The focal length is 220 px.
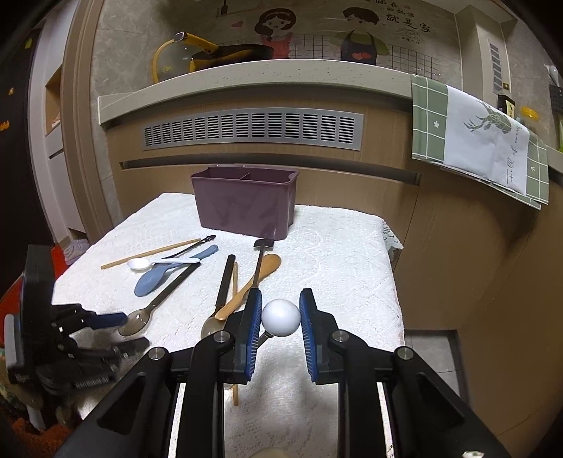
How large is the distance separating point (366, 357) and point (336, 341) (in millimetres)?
14

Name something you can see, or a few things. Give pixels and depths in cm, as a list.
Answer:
- white ball [280, 318]: 10.7 cm
- purple utensil bin [245, 201]: 35.6 cm

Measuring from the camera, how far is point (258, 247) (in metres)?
0.364

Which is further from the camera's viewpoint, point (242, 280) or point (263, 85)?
point (263, 85)

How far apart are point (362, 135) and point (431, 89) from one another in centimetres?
19.1

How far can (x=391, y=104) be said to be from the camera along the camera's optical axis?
33.7cm

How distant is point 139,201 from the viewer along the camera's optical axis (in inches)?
24.62

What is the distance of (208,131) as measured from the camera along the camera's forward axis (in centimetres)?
45.7

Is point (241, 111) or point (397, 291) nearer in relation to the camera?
point (241, 111)

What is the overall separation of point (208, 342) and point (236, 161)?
47.9cm

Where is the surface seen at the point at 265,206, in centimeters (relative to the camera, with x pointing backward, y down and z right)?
(-35.2, -5.3, -2.4)

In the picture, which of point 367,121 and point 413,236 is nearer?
point 367,121

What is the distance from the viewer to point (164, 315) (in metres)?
0.235

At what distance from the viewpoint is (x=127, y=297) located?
9.87 inches

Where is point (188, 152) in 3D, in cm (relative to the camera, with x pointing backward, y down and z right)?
(-49.6, -22.6, -23.9)

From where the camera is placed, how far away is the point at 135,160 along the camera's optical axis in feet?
1.802

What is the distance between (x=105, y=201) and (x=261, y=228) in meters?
0.637

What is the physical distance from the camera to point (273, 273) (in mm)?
310
